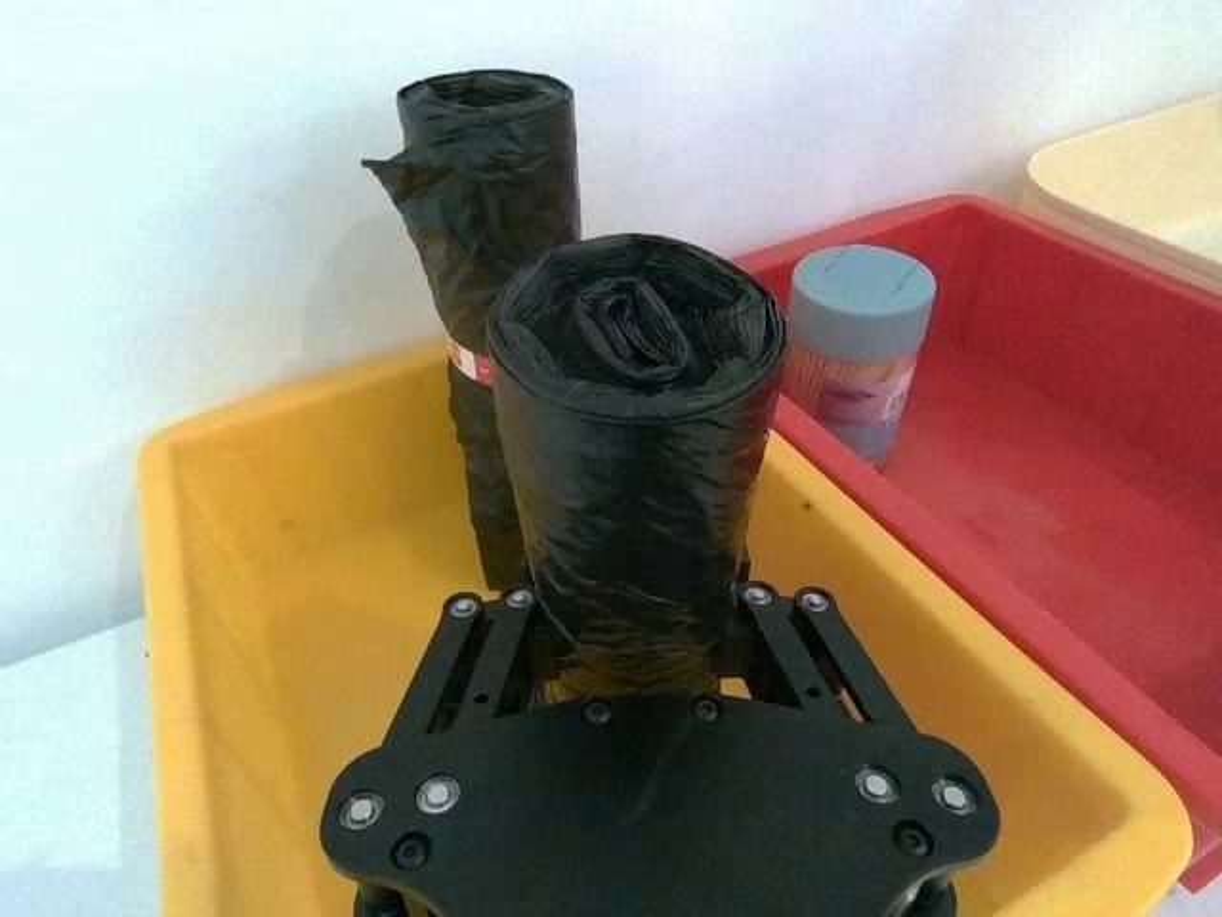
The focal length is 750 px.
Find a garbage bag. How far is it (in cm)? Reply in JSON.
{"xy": [642, 442], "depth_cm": 10.4}
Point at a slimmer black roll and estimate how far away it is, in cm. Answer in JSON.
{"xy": [489, 213], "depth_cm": 19.0}
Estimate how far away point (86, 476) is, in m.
0.26
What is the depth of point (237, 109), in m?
0.21
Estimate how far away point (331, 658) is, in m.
0.26
